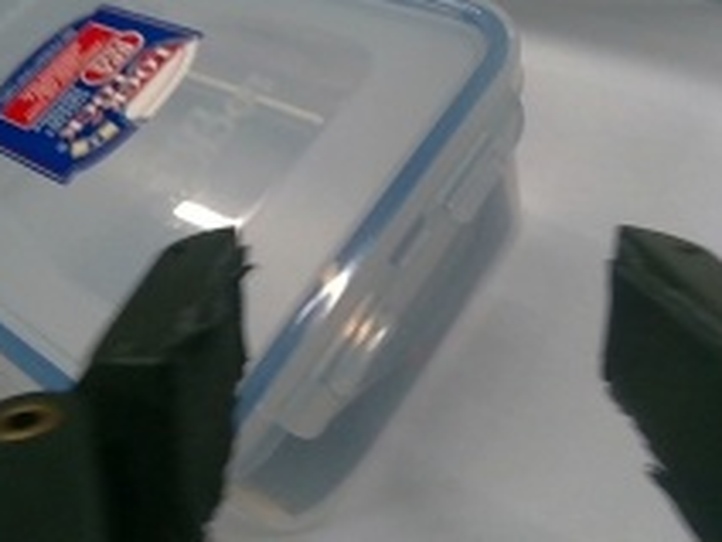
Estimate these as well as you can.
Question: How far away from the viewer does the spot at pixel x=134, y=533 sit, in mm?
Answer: Roughly 74 mm from the viewpoint.

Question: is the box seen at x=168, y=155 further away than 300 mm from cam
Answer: no

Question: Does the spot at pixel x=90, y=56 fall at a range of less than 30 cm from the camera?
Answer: yes

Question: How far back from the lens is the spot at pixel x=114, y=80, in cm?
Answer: I'd say 18.7 cm.

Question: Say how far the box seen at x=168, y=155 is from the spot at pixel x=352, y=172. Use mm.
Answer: Straight line: 45 mm.

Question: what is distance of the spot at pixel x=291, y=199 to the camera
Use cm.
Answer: Roughly 15.4 cm from the viewpoint.

